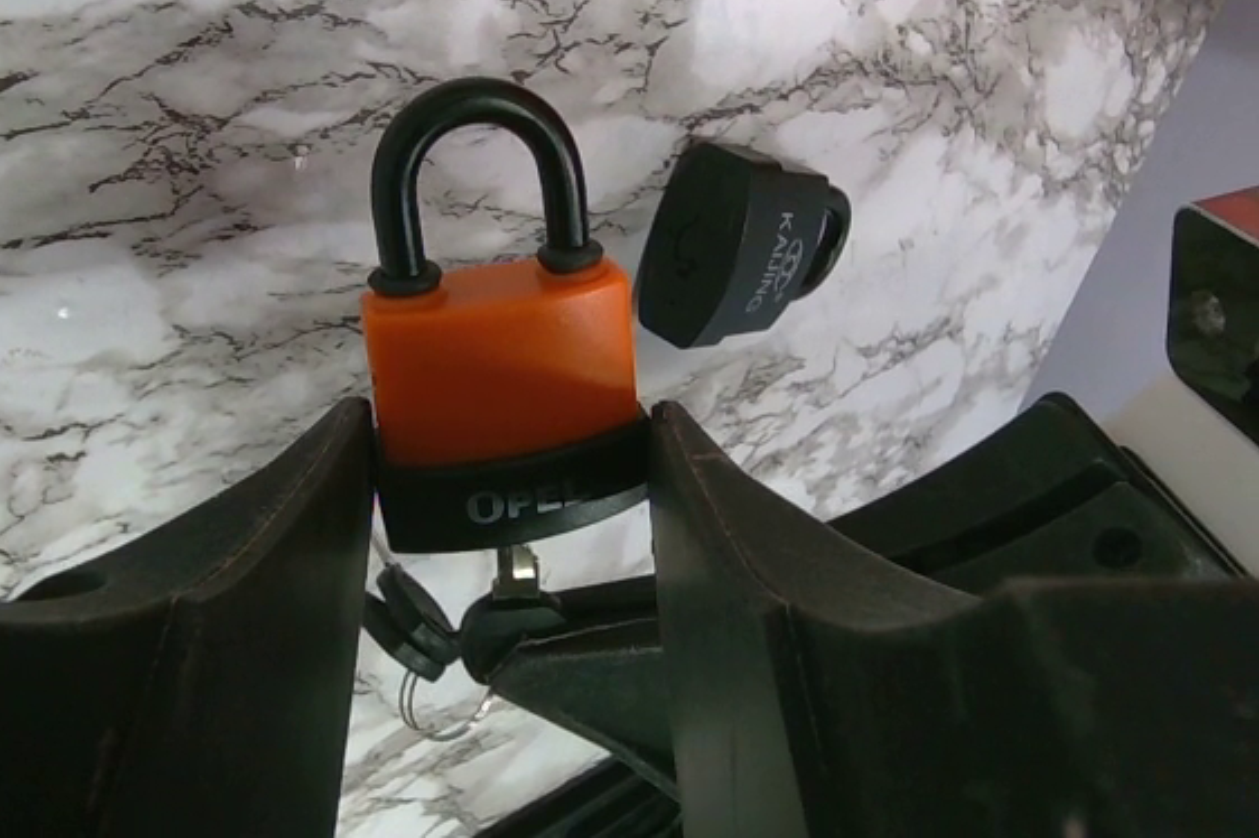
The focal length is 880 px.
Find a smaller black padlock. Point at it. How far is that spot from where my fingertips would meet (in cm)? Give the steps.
Where the fingertips would meet: pixel (515, 422), depth ≈ 14.9 cm
Smaller black padlock: pixel (749, 227), depth ≈ 23.4 cm
Ahead = object depth − fingertip depth = 23.4 − 14.9 = 8.5 cm
Right of the fingertips ≈ 5.9 cm
Down from the fingertips ≈ -4.1 cm
Straight-line distance = √(ahead² + right² + down²) = √(8.5² + 5.9² + (-4.1)²) = 11.1 cm
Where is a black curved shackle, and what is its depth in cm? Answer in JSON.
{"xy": [480, 99], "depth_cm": 11.9}
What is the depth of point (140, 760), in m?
0.061
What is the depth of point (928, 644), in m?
0.043
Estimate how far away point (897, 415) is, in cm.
44.5
